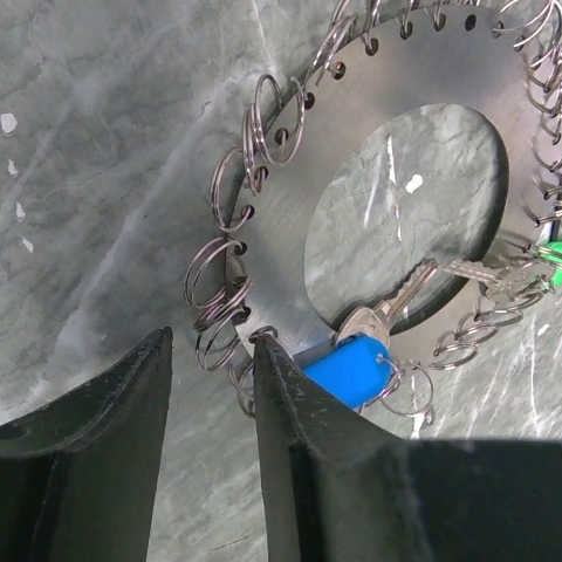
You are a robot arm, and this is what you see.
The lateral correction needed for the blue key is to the right.
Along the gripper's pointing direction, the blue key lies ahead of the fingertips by 0.7 cm.
